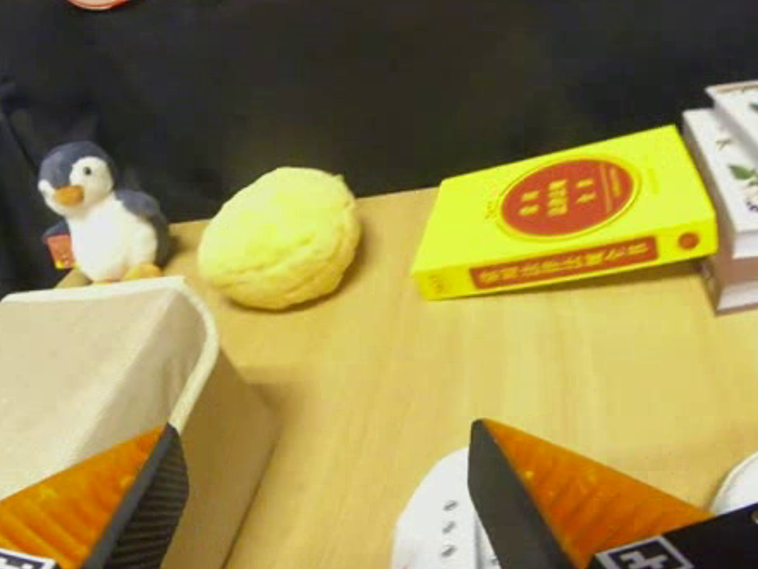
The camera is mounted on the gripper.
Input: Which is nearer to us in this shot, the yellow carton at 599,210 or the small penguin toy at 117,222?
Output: yellow carton
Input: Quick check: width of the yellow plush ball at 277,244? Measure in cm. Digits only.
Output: 15.1
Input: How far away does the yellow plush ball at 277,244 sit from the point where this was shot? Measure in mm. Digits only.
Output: 514
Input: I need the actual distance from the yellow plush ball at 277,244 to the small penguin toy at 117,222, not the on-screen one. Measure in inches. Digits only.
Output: 10.4
